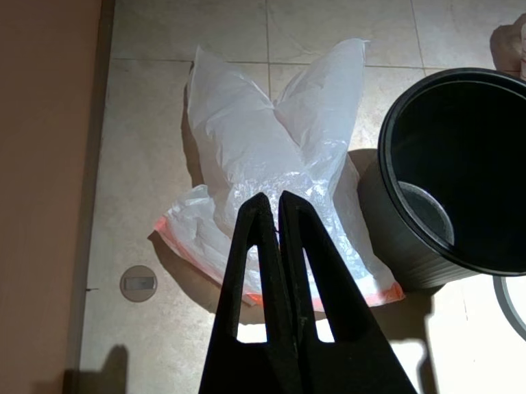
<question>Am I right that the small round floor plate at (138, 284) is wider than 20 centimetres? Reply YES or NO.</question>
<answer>NO</answer>
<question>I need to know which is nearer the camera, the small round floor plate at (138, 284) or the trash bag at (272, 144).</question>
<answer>trash bag</answer>
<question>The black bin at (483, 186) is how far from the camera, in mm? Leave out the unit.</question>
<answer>706</answer>
